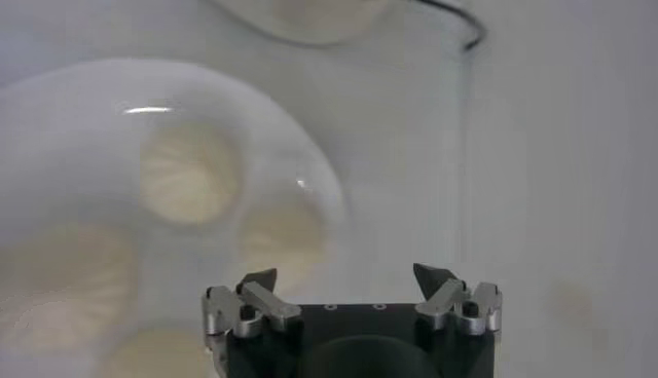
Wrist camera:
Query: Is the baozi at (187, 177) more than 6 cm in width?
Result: yes
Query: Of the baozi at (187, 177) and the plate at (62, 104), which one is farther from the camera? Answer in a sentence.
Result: Of the plate at (62, 104) and the baozi at (187, 177), the more distant from the viewpoint is the baozi.
